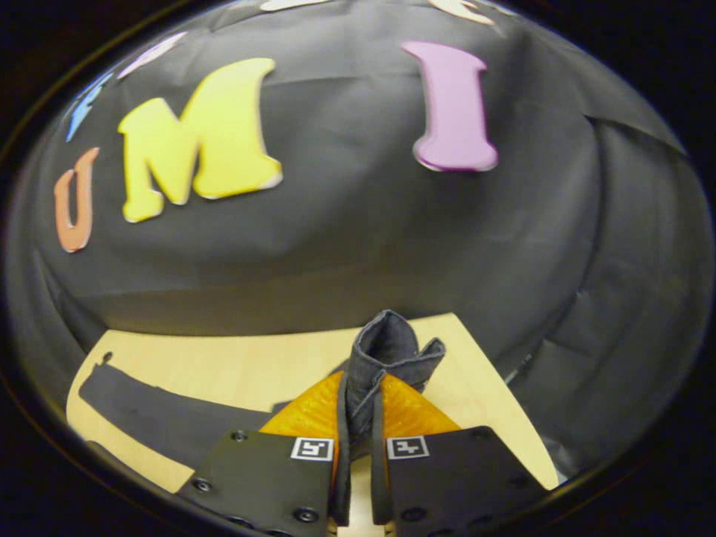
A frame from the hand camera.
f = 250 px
- I'm wondering how far the spot at [476, 153] is from the spot at [396, 438]. In cm, please. Answer in a sentence.
- It's about 46.5 cm.
- I need the depth offset of the spot at [473, 216] relative to the spot at [396, 438], please. In cm, please. Tell me briefly.
- Estimated 35.8 cm.
- What's the depth of the spot at [476, 153] in this frame in cm? Tell me briefly.
- Depth: 35.0 cm.
- How far into the scene is the spot at [447, 123], counting from the camera in cm? Answer in a sentence.
- The spot at [447, 123] sits about 31.3 cm away.
- Say how far the spot at [189, 398] is from the spot at [392, 156]. In cm, please. Tell me briefly.
- Just about 57.7 cm.
- Give the 3D distance separating the spot at [447, 123] and the spot at [233, 236]. In cm, please. Tell me briefly.
- 40.8 cm
- distance camera the spot at [189, 398]
In cm, please. Tell me briefly.
- 28.9 cm from the camera.
